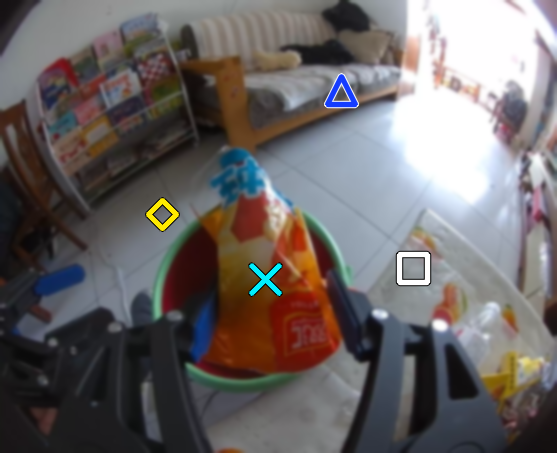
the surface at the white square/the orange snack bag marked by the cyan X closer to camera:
The orange snack bag marked by the cyan X.
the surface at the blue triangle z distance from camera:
1.092 m.
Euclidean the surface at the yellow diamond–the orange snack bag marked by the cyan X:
1.029 m.
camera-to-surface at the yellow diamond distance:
0.954 m.
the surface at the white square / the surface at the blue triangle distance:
1.211 m.
